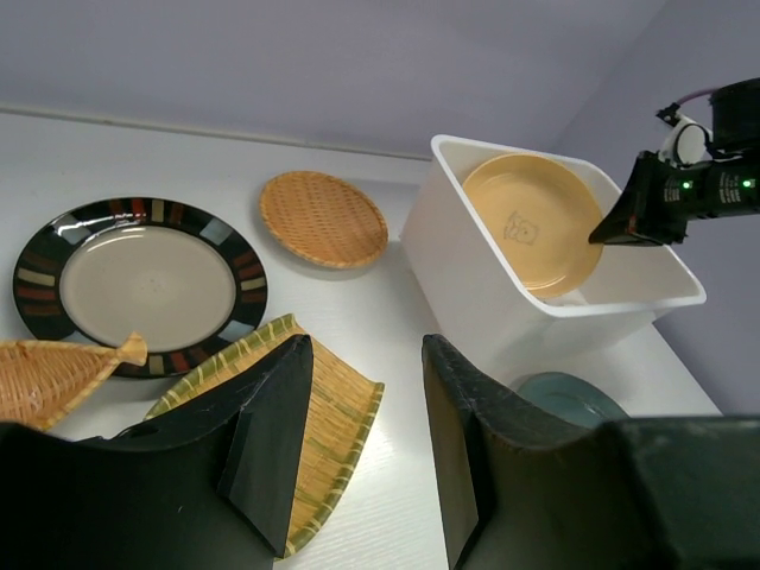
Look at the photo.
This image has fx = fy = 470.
From the woven orange leaf-shaped dish @ [49, 377], is the gripper toward the left or right edge of the image? right
Which way across the photo must the white plastic bin @ [502, 327] be dragged so that it reaches the woven orange leaf-shaped dish @ [49, 377]? Answer right or left. left
